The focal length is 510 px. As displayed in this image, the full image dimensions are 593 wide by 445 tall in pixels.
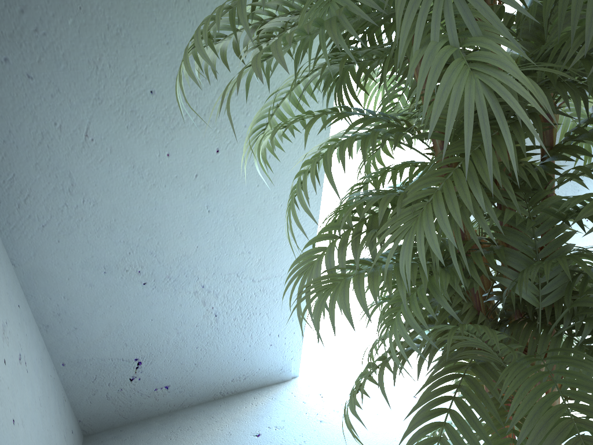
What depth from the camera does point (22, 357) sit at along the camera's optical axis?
1.64 meters

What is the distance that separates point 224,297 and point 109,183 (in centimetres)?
76

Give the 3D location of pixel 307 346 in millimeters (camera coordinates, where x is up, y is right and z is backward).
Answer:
(-759, 65, -3139)

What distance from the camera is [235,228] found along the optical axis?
6.45 ft

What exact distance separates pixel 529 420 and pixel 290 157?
1326mm

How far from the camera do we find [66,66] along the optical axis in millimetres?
1378

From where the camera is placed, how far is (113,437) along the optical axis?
245 centimetres

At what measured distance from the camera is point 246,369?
8.58ft

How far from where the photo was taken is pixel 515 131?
0.77m

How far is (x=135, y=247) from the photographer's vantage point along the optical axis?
6.09ft

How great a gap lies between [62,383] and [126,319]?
0.45 metres

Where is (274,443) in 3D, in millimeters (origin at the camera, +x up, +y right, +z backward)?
(-939, -95, -2182)

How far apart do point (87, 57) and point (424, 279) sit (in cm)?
110

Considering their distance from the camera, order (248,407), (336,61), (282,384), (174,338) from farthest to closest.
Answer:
1. (282,384)
2. (248,407)
3. (174,338)
4. (336,61)

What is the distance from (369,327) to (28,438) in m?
2.18

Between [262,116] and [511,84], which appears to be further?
[262,116]

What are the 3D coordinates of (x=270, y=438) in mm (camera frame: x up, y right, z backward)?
(-936, -112, -2229)

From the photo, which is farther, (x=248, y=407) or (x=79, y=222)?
(x=248, y=407)

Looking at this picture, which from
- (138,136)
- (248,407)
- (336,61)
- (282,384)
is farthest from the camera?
(282,384)

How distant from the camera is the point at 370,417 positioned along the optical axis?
89.8 inches

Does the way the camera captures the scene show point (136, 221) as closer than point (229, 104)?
No

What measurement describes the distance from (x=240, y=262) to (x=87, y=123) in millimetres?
838

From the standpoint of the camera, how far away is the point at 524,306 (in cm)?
91
